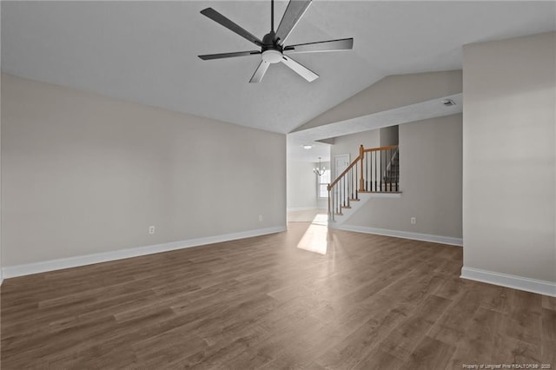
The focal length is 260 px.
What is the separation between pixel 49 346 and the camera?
1849 mm

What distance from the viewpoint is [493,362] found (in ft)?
5.42

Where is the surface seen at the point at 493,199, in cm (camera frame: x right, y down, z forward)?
(254, 17, 301)

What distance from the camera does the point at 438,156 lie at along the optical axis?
17.7ft

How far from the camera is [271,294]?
8.86 ft

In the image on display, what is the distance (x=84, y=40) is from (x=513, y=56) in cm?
492

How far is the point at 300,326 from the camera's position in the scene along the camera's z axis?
2088mm

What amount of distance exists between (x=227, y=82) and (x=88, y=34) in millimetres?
1827

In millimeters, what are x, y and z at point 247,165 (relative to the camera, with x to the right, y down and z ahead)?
(-707, -448, 5871)

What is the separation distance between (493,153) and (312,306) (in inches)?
108

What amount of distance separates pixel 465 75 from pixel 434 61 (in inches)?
27.3

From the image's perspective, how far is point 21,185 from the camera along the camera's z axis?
3328mm

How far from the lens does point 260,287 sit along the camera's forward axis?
289cm

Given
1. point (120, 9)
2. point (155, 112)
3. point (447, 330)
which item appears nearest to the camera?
point (447, 330)

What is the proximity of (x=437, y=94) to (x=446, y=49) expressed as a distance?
90 centimetres

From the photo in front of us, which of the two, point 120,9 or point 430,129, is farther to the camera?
point 430,129

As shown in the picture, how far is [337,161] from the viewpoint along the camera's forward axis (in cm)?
823

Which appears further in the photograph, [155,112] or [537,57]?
[155,112]

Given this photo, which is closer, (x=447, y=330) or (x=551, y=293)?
(x=447, y=330)

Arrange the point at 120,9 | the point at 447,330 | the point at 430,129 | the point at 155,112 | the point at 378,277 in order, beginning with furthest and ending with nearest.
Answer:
the point at 430,129, the point at 155,112, the point at 378,277, the point at 120,9, the point at 447,330

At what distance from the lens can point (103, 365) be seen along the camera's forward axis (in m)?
1.64

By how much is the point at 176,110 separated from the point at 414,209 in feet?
17.6

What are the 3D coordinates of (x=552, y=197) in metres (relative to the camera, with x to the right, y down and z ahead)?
(2.89, 0.13, 2.70)
